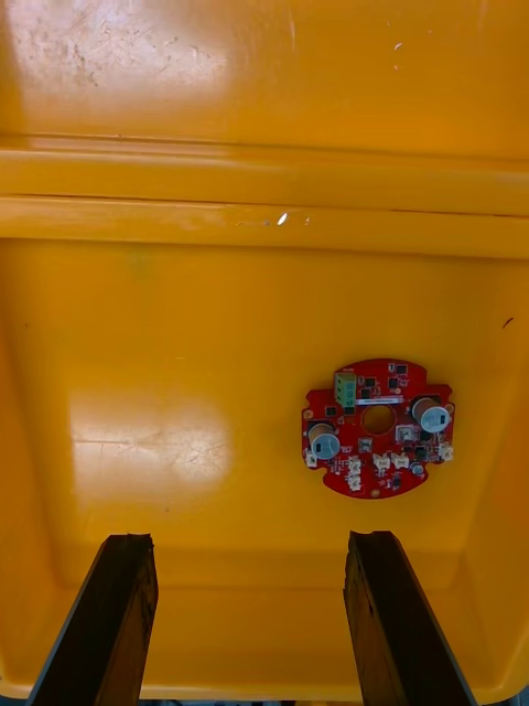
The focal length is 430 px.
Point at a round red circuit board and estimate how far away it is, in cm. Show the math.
Pixel: (380, 427)
Opposite edges: (302, 429), (452, 429)
Size in the image = 452 - 302 = 150 px
Physical size: about 9.0 cm
Depth = focal length * physical size / size in the image = 430 * 9.0 / 150 = 25.8 cm
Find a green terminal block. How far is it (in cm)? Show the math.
Pixel: (344, 386)
Opposite edges: (345, 372), (345, 406)
Size in the image = 406 - 372 = 34 px
Physical size: about 2.0 cm
Depth = focal length * physical size / size in the image = 430 * 2.0 / 34 = 25.3 cm
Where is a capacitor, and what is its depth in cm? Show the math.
Pixel: (324, 442)
Opposite edges: (320, 424), (328, 459)
Size in the image = sqrt((328 - 320)^2 + (459 - 424)^2) = 36 px
Physical size: about 2.0 cm
Depth = focal length * physical size / size in the image = 430 * 2.0 / 36 = 23.9 cm
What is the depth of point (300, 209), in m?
0.155
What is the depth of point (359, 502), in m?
0.291
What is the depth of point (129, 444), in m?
0.271
